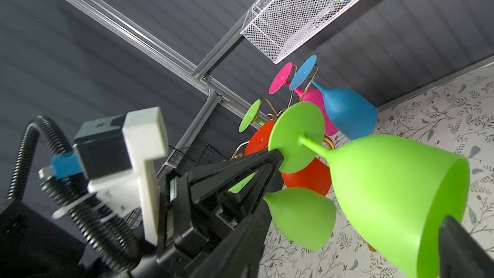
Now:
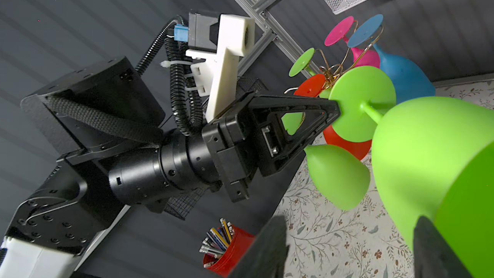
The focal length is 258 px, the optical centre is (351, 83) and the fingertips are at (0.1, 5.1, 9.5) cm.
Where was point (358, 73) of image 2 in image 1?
[292, 112]
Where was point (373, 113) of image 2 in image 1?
[312, 145]
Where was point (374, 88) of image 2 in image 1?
[307, 120]
